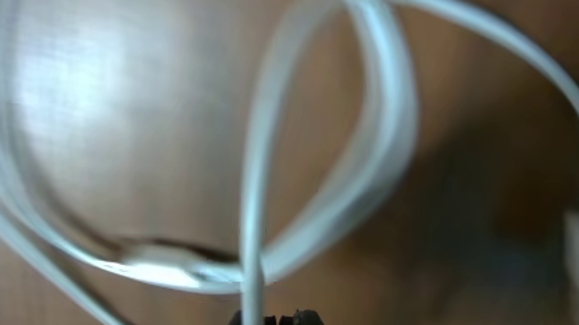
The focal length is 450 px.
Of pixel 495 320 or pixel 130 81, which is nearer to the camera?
pixel 130 81

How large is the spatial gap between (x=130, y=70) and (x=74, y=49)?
15mm

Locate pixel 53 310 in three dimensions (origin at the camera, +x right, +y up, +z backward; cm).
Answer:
(-7.2, -4.5, -13.4)

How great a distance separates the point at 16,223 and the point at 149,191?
41mm

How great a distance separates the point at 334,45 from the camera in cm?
10.7

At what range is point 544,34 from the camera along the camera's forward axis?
0.352 ft

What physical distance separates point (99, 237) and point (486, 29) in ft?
0.370

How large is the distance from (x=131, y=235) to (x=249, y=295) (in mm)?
37

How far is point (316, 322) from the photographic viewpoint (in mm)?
85

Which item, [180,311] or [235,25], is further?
[180,311]

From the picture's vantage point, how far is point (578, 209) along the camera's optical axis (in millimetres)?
122

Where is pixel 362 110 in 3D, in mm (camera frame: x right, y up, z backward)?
(18, 13, -112)

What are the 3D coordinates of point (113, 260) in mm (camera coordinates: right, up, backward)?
(-50, -28, -127)

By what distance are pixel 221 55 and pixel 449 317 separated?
9.9 cm

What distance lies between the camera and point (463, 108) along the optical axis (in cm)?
11.2

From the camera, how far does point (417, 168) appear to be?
117mm

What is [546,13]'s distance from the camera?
0.347 ft

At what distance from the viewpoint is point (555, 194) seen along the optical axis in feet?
0.395

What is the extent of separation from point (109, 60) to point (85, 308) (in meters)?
0.075

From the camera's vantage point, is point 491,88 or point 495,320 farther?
point 495,320

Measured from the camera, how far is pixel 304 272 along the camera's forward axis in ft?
0.421
